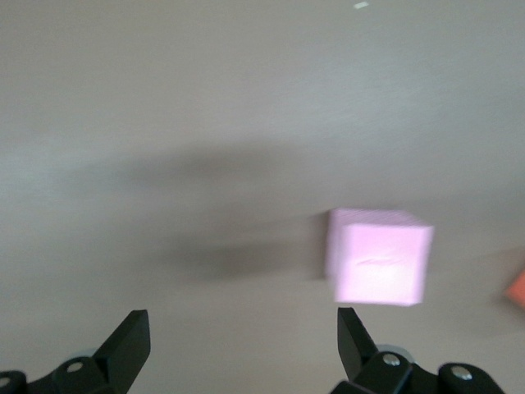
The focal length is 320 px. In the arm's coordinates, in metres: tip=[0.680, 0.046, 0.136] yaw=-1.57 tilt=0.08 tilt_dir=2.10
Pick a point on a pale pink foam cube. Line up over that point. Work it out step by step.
Pale pink foam cube: pixel (378, 249)
Where the gripper would land: (261, 238)
Gap right in the image ~ 0.092 m
Gap up in the image ~ 0.007 m (measured parallel to the ground, though from here the point appears below the landing spot)
Image right, in the arm's axes = (cos(yaw), sin(yaw)) = (cos(-1.57), sin(-1.57)) = (0.001, -1.000)
Image up, in the arm's axes = (-sin(yaw), cos(yaw)) = (1.000, 0.001)
Move = gap right * image right + gap up * image up = 0.092 * (0.001, -1.000) + 0.007 * (1.000, 0.001) = (0.007, -0.092) m
Target = tip + move = (0.680, 0.046) + (0.007, -0.092) = (0.687, -0.046) m
Distance to move = sqrt(0.007**2 + (-0.092)**2) = 0.092 m
Lined up already (within 0.02 m)? 0.092 >= 0.02, so no
